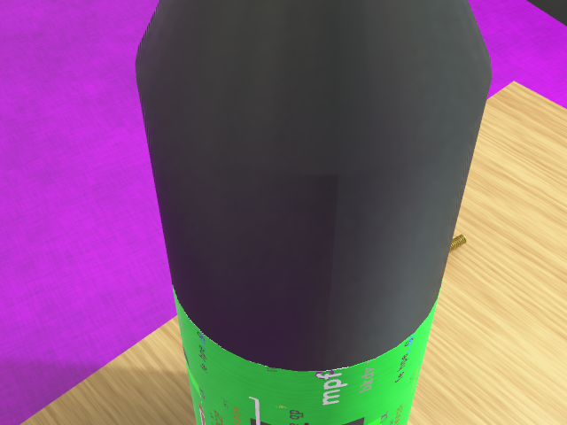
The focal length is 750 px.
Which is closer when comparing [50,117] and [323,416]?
[323,416]

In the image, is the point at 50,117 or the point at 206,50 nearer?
the point at 206,50

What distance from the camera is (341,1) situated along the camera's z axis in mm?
147

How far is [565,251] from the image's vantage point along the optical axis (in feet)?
1.470

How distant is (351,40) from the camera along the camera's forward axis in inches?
5.88

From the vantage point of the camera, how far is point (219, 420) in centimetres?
25.8

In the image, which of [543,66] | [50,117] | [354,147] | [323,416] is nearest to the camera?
[354,147]

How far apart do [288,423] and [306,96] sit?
0.124 m

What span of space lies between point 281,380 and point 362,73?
0.339 feet

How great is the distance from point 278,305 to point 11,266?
0.969ft

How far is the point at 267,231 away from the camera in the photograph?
172mm

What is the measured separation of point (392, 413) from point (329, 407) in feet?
0.112

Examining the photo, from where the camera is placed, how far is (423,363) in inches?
15.55

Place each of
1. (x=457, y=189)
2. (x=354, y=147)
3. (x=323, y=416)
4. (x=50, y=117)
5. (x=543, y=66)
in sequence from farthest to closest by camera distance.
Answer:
1. (x=543, y=66)
2. (x=50, y=117)
3. (x=323, y=416)
4. (x=457, y=189)
5. (x=354, y=147)

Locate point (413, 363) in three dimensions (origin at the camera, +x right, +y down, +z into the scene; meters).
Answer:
(0.042, 0.048, 0.241)

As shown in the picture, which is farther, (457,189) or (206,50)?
(457,189)

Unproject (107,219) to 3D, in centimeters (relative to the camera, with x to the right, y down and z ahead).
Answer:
(-10.9, 0.4, 46.8)

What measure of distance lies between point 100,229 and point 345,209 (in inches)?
12.67

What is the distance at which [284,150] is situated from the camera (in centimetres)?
15.7

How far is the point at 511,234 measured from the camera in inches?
18.00

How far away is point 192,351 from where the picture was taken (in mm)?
242

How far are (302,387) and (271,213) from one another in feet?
0.241

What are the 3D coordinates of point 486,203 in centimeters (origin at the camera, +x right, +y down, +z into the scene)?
(12.8, -0.6, 47.5)
